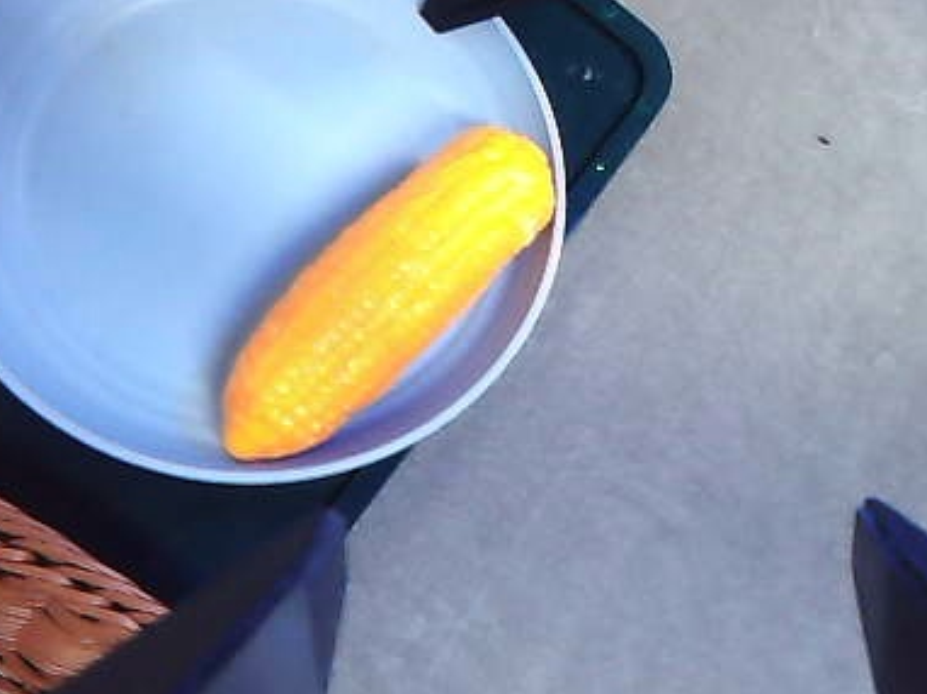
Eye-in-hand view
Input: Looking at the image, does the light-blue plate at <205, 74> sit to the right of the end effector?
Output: Nope.
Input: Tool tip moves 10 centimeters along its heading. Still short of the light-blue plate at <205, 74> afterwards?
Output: Yep.
